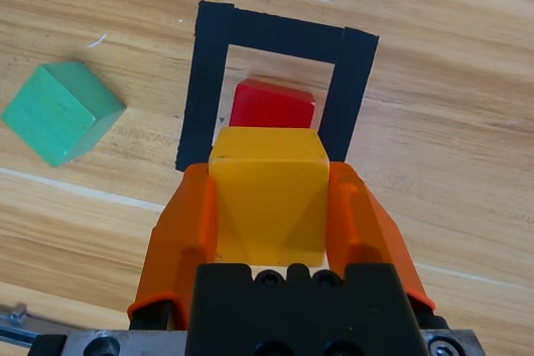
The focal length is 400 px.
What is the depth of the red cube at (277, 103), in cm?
19.5
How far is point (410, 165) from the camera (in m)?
0.236
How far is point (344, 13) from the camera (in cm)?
21.7
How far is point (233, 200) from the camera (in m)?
0.136
